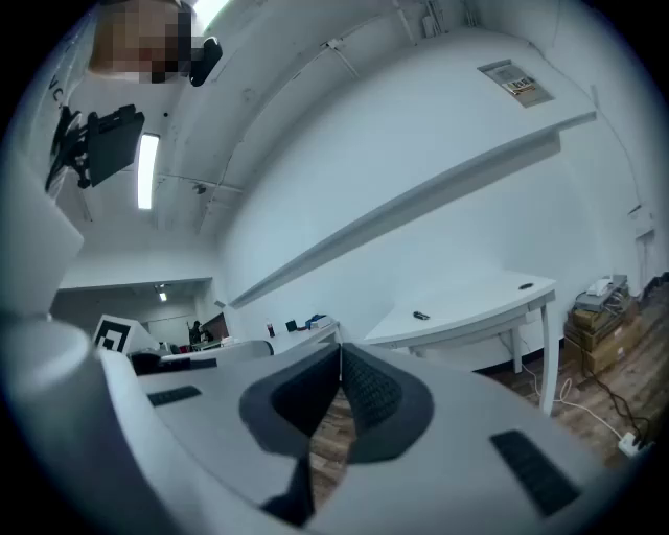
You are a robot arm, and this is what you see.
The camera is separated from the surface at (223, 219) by 290.8 centimetres.
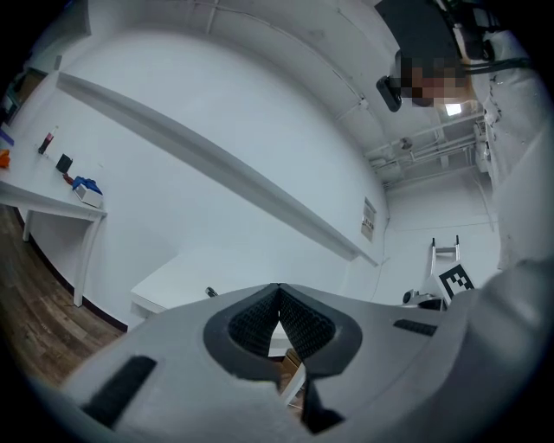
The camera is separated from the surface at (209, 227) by 82.5 centimetres.
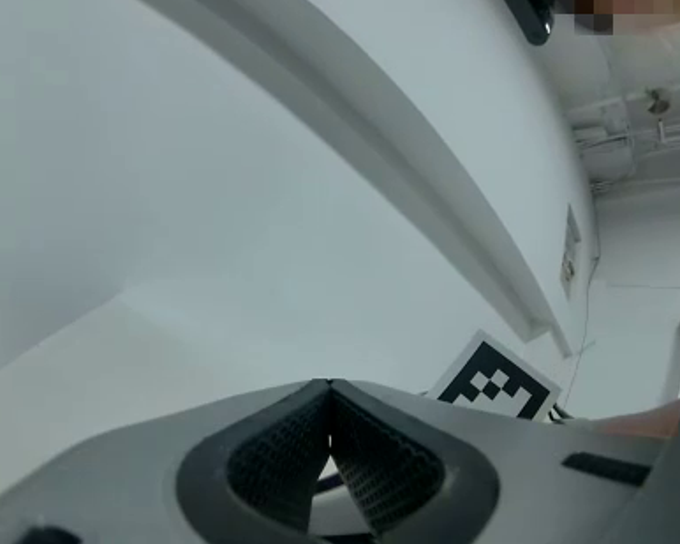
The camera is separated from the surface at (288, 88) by 58.2 centimetres.
